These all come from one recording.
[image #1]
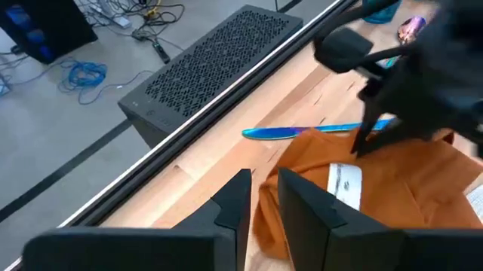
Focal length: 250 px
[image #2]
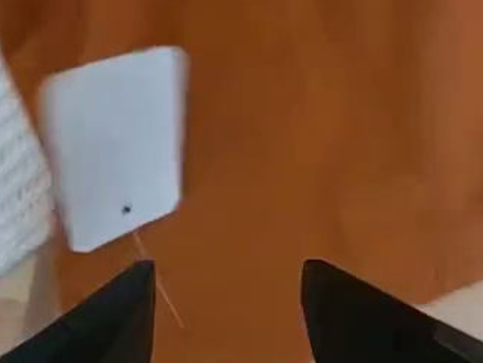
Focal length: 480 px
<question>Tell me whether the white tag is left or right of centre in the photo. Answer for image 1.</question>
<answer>right</answer>
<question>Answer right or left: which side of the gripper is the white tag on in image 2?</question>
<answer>left</answer>
